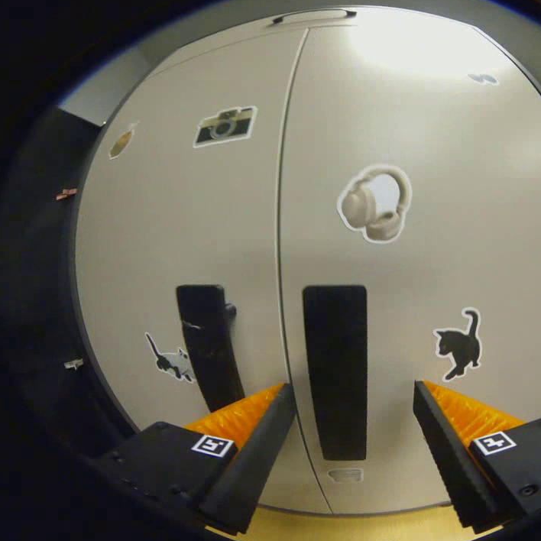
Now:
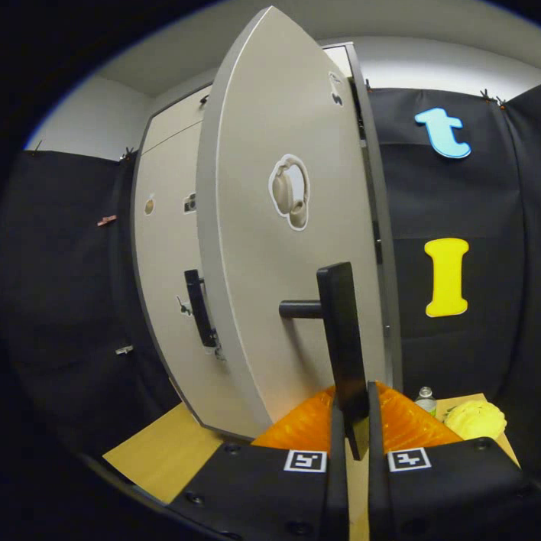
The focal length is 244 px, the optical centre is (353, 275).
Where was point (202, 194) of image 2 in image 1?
moved
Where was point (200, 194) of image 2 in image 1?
moved
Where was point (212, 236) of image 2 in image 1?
moved
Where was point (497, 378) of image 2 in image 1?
hidden
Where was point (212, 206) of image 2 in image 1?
moved
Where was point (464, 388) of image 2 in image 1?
hidden
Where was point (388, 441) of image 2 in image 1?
on the gripper
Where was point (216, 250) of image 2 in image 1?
moved
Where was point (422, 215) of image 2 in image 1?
hidden
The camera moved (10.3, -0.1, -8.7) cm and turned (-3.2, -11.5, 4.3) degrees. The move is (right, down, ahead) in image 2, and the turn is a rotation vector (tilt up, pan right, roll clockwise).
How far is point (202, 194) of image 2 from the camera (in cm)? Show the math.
Same point in image 1: it moved, so can't triangulate
Depth by eye ~ 8.2 cm
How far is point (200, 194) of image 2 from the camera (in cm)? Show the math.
Same point in image 1: it moved, so can't triangulate
Depth by eye ~ 8.2 cm
